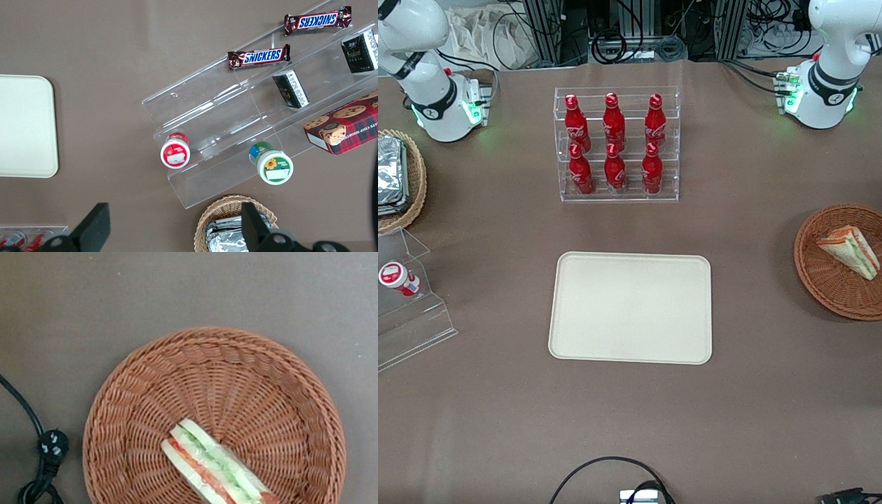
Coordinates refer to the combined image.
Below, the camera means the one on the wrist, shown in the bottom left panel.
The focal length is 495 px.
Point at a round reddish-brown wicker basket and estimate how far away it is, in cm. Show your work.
Location: (126, 393)
Opposite edges: (83, 455), (345, 455)
Apparent size = 345 - 83 = 262 px
Real size ~ 29.2 cm
Distance from the camera = focal length * real size / apparent size = 495 * 29.2 / 262 = 55.2 cm
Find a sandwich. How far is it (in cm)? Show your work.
Location: (220, 476)
Opposite edges: (198, 493), (235, 457)
Apparent size = sqrt((235 - 198)**2 + (493 - 457)**2) = 52 px
Real size ~ 5.5 cm
Distance from the camera = focal length * real size / apparent size = 495 * 5.5 / 52 = 52.4 cm
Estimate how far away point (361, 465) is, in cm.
60.5
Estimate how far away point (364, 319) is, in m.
0.568
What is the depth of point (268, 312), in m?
0.568
